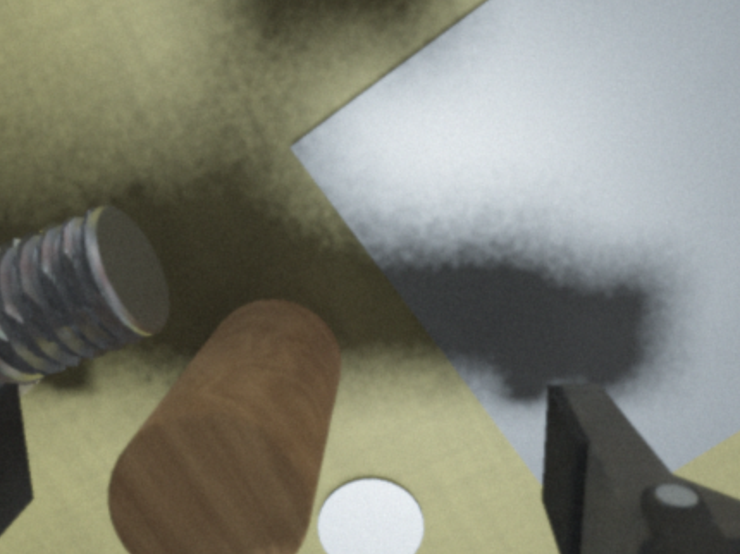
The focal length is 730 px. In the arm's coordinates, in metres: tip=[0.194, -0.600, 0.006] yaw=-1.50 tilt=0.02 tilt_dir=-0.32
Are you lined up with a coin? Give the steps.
Coin: at (370, 523)
Where the gripper would land: (310, 365)
Error right in the image ≈ 0.013 m
Error up in the image ≈ -0.039 m
Image right, in the arm's axes = (cos(yaw), sin(yaw)) = (cos(-1.50), sin(-1.50)) = (0.071, -0.997)
Image up, in the arm's axes = (-sin(yaw), cos(yaw)) = (0.997, 0.071)
Move = error right · image right + error up · image up = 0.013 · (0.071, -0.997) + (-0.039) · (0.997, 0.071) = (-0.038, -0.016) m
New position = tip + move = (0.194, -0.600) + (-0.038, -0.016) = (0.156, -0.616) m
Distance to move = √((-0.038)² + (-0.016)²) = 0.041 m
Lined up (within 0.02 m)? 0.041 ≥ 0.02, so no
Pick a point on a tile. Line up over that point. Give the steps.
Tile: at (656, 169)
Where the gripper would land: (310, 365)
Error right in the image ≈ 0.072 m
Error up in the image ≈ 0.044 m
Image right, in the arm's axes = (cos(yaw), sin(yaw)) = (cos(-1.50), sin(-1.50)) = (0.071, -0.997)
Image up, in the arm's axes = (-sin(yaw), cos(yaw)) = (0.997, 0.071)
Move = error right · image right + error up · image up = 0.072 · (0.071, -0.997) + 0.044 · (0.997, 0.071) = (0.049, -0.069) m
New position = tip + move = (0.194, -0.600) + (0.049, -0.069) = (0.243, -0.669) m
Distance to move = √(0.049² + (-0.069)²) = 0.085 m
Lined up before moving (within 0.02 m)? 0.085 ≥ 0.02, so no
